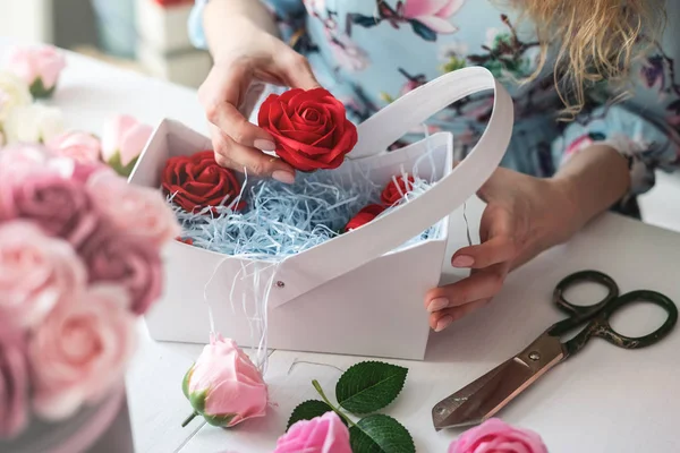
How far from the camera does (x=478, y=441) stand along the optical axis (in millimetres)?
398

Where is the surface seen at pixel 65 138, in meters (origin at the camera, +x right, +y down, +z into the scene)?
(-0.24, -0.08, 0.66)

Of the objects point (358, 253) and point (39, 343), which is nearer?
point (39, 343)

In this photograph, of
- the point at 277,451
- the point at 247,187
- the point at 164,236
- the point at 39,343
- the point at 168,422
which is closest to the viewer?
the point at 39,343

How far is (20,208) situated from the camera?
24cm

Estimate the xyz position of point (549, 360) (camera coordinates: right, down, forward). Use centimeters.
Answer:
(15, 10, 53)

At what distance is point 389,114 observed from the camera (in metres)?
0.57

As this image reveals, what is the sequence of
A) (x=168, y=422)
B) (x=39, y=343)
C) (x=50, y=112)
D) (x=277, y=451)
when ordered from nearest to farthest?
(x=39, y=343)
(x=277, y=451)
(x=168, y=422)
(x=50, y=112)

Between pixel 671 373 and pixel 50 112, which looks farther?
pixel 50 112

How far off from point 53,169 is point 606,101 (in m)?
0.65

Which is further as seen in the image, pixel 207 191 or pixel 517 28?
pixel 517 28

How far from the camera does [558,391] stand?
520 millimetres

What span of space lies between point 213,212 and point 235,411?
0.50 ft

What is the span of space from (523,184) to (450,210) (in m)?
0.20

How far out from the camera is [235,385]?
0.46 meters

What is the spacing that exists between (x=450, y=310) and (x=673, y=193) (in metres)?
0.71

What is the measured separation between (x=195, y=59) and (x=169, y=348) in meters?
1.22

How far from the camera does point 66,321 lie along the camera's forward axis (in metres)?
0.22

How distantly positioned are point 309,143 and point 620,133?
417 mm

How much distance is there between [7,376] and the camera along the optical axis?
0.71ft

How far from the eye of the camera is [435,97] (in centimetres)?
55

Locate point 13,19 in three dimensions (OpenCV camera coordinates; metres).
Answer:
(-0.75, -0.47, 1.71)

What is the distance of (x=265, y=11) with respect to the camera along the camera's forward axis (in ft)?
2.71
